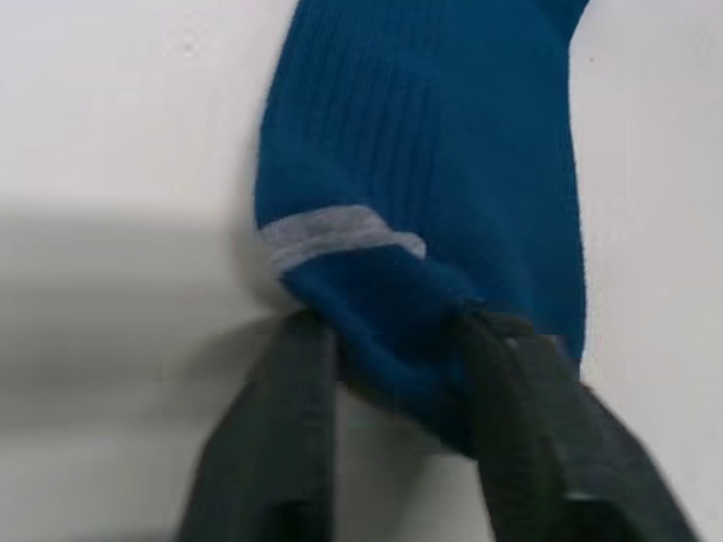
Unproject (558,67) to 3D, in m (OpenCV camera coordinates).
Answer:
(0.052, -0.053, 0.149)

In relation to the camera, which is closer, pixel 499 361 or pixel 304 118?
pixel 499 361

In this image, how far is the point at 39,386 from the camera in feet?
0.25

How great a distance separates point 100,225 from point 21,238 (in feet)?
0.04

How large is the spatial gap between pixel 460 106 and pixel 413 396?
0.07 m

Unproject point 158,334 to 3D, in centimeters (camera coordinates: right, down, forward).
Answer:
(-3.1, 1.0, 8.6)

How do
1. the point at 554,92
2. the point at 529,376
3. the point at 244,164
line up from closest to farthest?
the point at 529,376
the point at 244,164
the point at 554,92

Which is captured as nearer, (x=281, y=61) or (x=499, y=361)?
(x=499, y=361)

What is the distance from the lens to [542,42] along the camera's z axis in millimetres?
148

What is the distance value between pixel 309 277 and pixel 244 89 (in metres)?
0.04

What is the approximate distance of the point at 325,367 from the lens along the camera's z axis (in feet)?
0.25

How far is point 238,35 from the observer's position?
113 millimetres

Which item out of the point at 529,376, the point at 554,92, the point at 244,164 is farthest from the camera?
the point at 554,92

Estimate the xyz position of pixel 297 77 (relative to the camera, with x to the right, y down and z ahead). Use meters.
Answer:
(-0.012, -0.036, 0.107)

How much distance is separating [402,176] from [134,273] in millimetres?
51

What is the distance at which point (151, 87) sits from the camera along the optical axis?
0.326 ft

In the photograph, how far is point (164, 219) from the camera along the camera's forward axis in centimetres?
9.2

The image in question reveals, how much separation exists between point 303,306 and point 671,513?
0.06m

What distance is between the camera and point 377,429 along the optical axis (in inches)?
3.57

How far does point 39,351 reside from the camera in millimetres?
79

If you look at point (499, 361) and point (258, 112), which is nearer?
point (499, 361)

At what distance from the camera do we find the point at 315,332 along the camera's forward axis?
0.09 metres

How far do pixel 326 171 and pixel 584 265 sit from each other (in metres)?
0.07
